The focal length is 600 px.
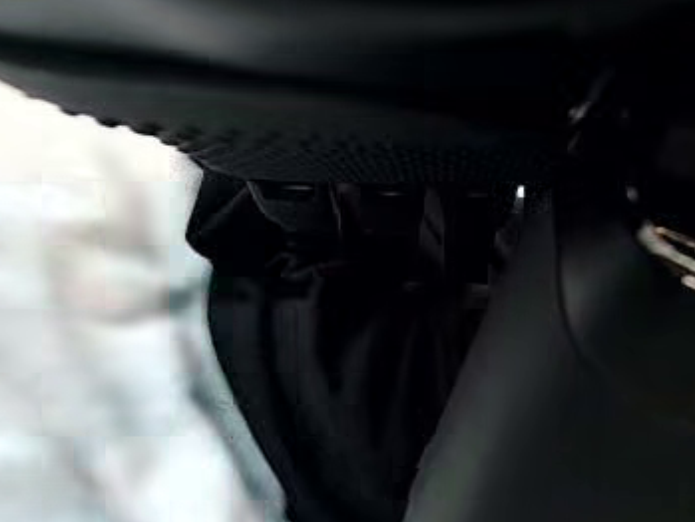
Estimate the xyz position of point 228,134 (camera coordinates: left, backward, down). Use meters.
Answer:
(0.013, -0.074, -0.014)

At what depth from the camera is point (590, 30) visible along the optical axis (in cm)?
4.8

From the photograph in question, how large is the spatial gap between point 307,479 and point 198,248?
0.209ft

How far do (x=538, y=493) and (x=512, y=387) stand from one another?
0.01 meters

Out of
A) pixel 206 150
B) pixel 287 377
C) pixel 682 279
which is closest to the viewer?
pixel 682 279

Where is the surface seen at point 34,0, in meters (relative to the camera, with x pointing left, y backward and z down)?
(0.025, -0.056, -0.021)

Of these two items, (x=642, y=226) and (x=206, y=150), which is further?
(x=206, y=150)

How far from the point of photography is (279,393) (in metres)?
0.14

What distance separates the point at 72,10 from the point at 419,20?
0.094 ft

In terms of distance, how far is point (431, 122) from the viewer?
0.06 meters

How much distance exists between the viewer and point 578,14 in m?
0.05

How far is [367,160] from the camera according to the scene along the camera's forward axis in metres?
0.08

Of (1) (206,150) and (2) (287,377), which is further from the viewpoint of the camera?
(2) (287,377)

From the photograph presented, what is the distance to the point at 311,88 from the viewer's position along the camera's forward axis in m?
0.06

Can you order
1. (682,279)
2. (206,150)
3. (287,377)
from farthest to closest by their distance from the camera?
(287,377), (206,150), (682,279)

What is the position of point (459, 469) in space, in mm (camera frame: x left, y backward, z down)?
(-12, -64, 23)

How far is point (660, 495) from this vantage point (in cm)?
5.1

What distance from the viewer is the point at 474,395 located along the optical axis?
62 millimetres

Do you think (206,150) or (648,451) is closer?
(648,451)

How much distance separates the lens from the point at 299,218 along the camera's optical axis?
0.13m

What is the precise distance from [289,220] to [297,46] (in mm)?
83

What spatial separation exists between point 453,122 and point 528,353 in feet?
0.08
